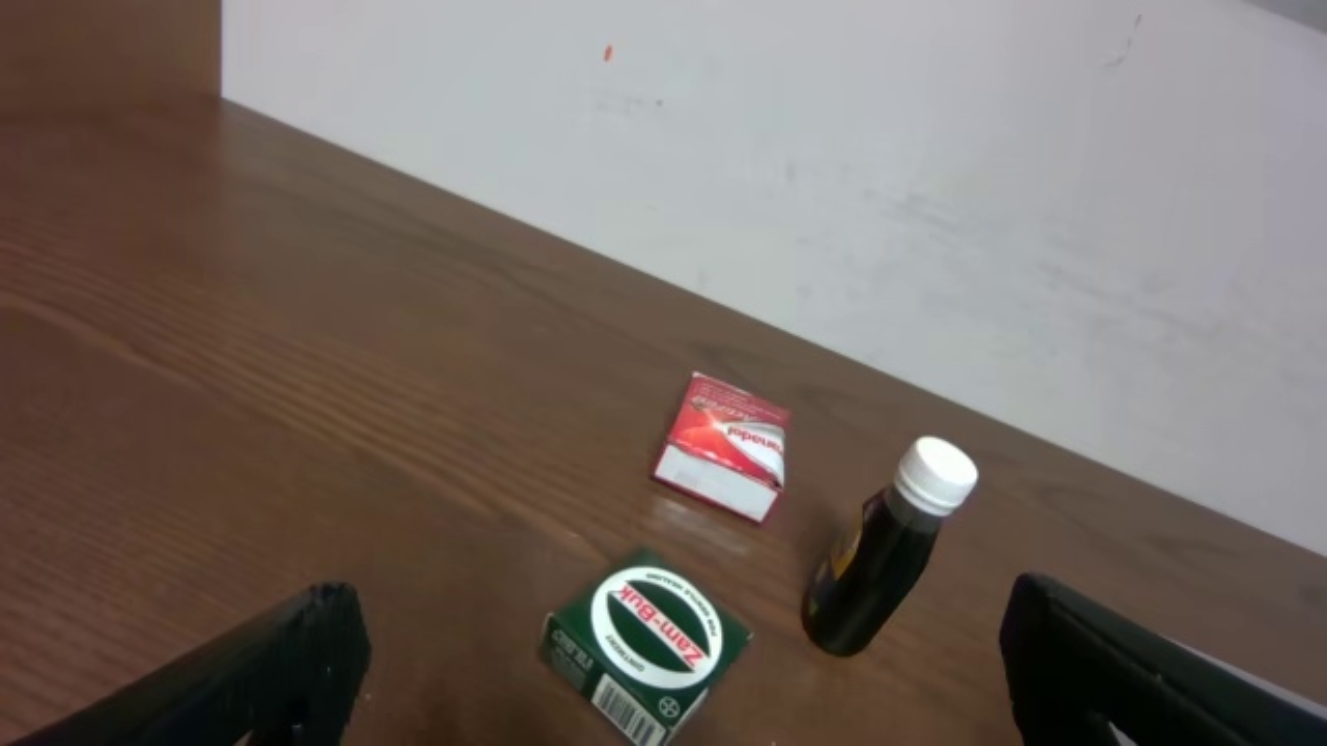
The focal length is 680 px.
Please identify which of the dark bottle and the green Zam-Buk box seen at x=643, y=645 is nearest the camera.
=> the green Zam-Buk box
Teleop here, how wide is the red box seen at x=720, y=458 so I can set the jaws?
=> approx. 2.6 inches
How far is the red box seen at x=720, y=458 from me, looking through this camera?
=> approx. 14.4 inches
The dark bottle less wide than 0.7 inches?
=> no
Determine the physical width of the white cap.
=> approx. 1.2 inches
